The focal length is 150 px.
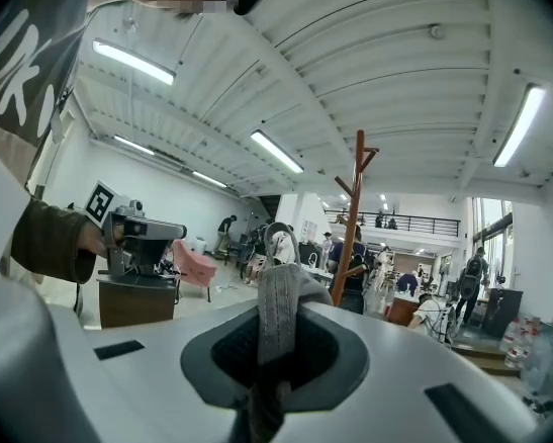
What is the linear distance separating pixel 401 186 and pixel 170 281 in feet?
12.11

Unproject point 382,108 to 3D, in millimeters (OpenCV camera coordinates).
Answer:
(1219, -1306, 1313)

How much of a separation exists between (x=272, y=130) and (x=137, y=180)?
14.189 feet

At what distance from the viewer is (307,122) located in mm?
1956

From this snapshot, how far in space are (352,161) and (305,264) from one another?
2.47 m

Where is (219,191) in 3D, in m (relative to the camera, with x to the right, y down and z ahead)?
(-1.917, -1.011, 4.968)

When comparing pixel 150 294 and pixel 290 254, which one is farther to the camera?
pixel 290 254

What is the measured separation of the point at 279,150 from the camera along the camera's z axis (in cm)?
222.4

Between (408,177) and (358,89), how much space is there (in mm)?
2108

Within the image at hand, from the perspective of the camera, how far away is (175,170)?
4152 mm

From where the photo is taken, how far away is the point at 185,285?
7.912 ft

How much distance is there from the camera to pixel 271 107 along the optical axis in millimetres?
1823

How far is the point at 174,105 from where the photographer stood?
1.96 metres

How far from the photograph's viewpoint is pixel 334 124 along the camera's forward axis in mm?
1818

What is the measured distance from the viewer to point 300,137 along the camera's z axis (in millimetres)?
2303

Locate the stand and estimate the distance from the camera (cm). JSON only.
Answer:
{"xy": [352, 215], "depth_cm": 51.0}

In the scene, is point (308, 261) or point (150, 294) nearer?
point (150, 294)

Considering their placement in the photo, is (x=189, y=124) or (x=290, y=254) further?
(x=290, y=254)

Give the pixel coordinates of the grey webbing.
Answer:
[278, 315]
